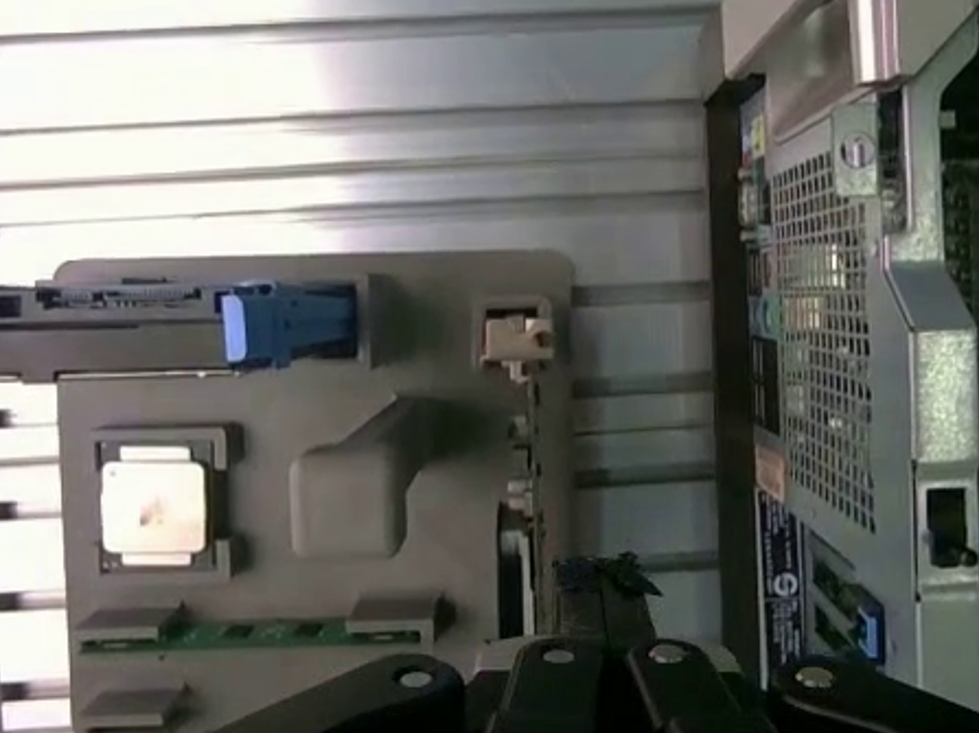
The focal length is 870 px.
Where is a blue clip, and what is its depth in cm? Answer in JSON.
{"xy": [277, 322], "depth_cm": 22.2}
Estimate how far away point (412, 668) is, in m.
0.101
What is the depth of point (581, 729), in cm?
8.7
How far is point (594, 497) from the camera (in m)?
0.379
